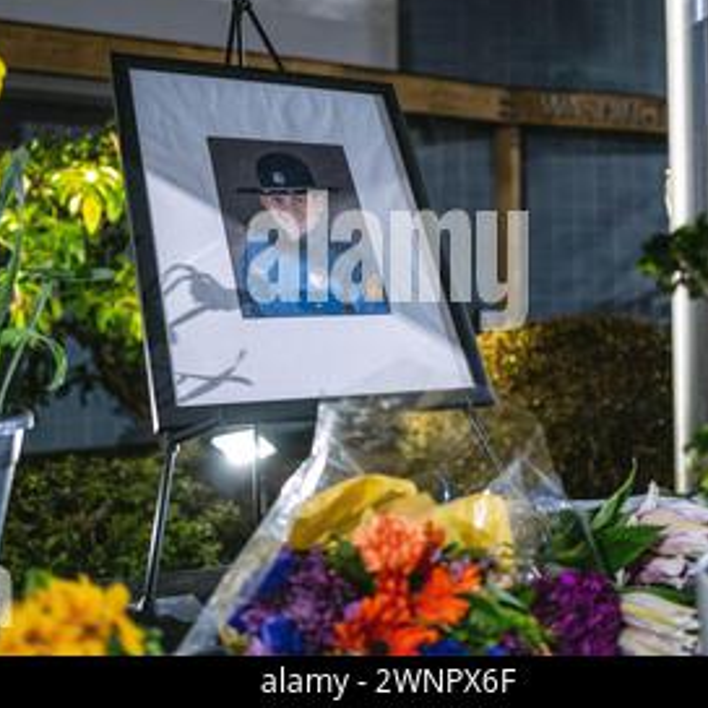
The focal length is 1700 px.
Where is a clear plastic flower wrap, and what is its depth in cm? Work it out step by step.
Location: (394, 482)
Edges: (180, 649), (545, 446)
Span in pixels = √((545 - 180)² + (649 - 446)²) = 418 px
Physical span ≈ 40.6 cm
Distance = focal length × physical span / span in pixels = 1700 × 40.6 / 418 = 165.1 cm
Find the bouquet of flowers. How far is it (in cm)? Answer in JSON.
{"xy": [459, 566], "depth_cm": 149.3}
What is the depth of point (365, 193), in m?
2.128
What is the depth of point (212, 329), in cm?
194.5
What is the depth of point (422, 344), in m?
2.081
